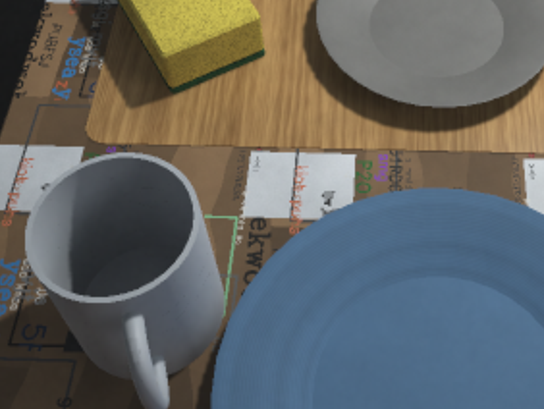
Which is at a greater distance from the camera, point x=166, y=354 or point x=184, y=35? Use a full sentence.
=> Measured from the camera, the farther of point x=166, y=354 and point x=184, y=35 is point x=184, y=35.
Compute the depth of the plate located at x=444, y=398 in camera coordinates. Use a full sentence.
=> The camera sees the plate located at x=444, y=398 at a depth of 48.0 centimetres.
Looking at this photo, would you say point x=384, y=240 is nearer to the camera than point x=203, y=78?
=> yes
Estimate the distance between the camera and the mug located at x=118, y=251. Use a full sentence.
=> The distance between the lens and the mug located at x=118, y=251 is 53.9 centimetres.
At what distance from the camera does point x=124, y=282 appear? Use a full sentence.
=> Point x=124, y=282 appears at a camera distance of 53.3 centimetres.
In this picture, how far from the camera is point x=460, y=224? Use a full sentence.
=> Seen from the camera, point x=460, y=224 lies at a depth of 52.1 centimetres.
Distance of point x=161, y=247 from camera < 40 centimetres?
=> no
Kindly provide the distance between the plate located at x=444, y=398 and the mug located at x=118, y=251. Use a full sentence.
=> In the real scene, the plate located at x=444, y=398 and the mug located at x=118, y=251 are separated by 20.1 centimetres, point to point.
